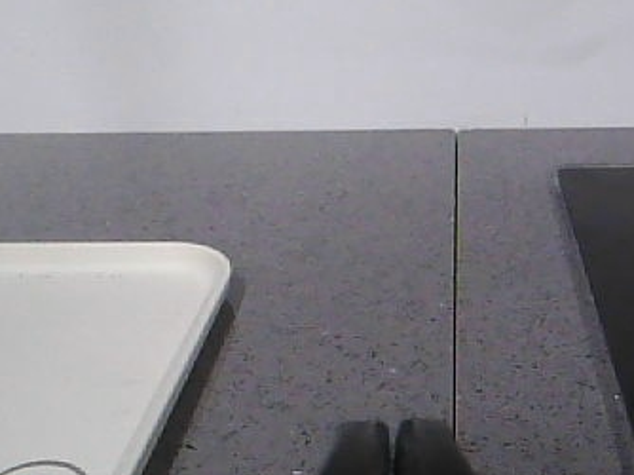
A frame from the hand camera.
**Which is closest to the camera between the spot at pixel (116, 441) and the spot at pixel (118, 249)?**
The spot at pixel (116, 441)

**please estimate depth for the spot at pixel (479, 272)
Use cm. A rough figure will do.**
43 cm

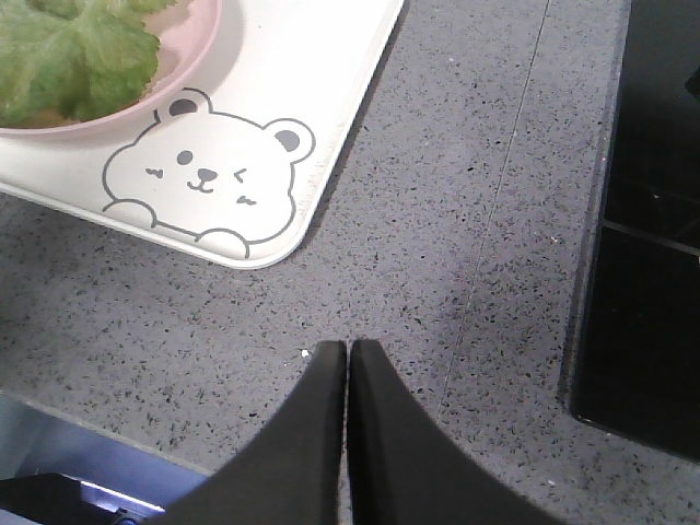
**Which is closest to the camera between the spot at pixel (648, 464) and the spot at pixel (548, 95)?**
The spot at pixel (648, 464)

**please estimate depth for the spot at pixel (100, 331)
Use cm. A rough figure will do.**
27 cm

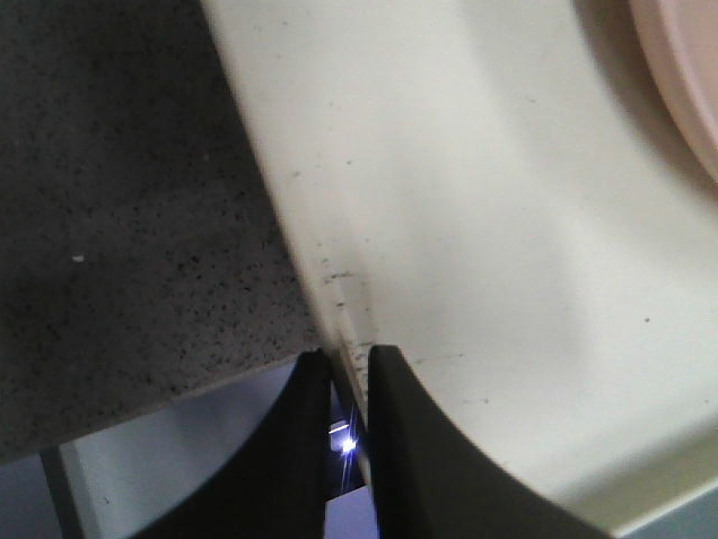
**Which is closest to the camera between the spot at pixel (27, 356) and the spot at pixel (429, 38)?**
The spot at pixel (429, 38)

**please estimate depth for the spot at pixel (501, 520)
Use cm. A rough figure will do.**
6 cm

